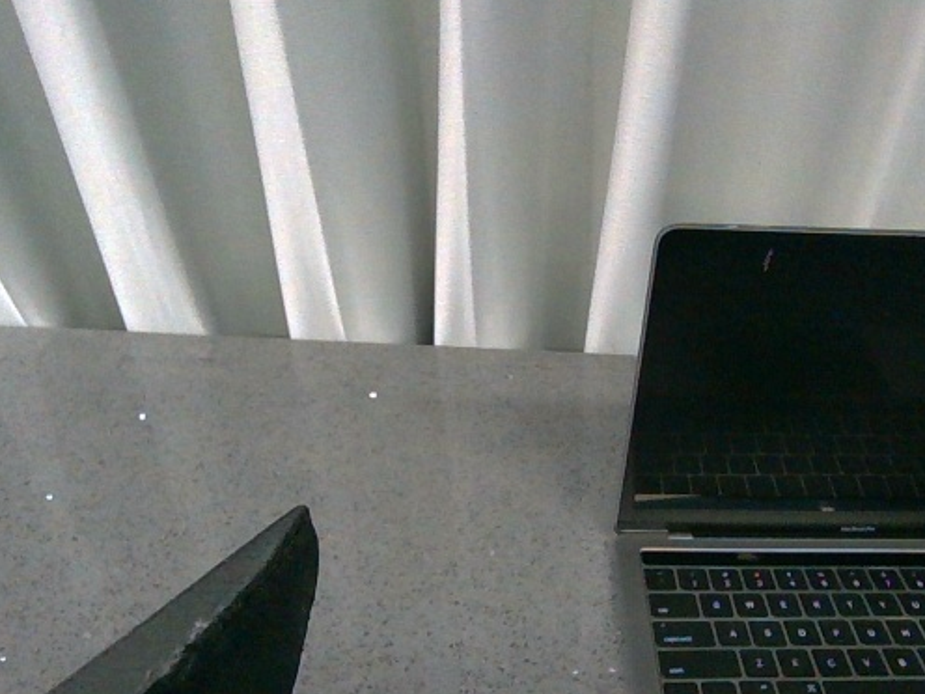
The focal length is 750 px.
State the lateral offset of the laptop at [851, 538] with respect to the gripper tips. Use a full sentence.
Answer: Taken left-right from the claw, the laptop at [851, 538] is located 18.1 cm right.
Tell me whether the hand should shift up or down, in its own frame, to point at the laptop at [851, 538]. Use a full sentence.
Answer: In gripper coordinates, the vertical direction toward the laptop at [851, 538] is down.
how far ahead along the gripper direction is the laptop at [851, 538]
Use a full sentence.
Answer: To be level with the laptop at [851, 538], the gripper must still advance 27.7 cm.
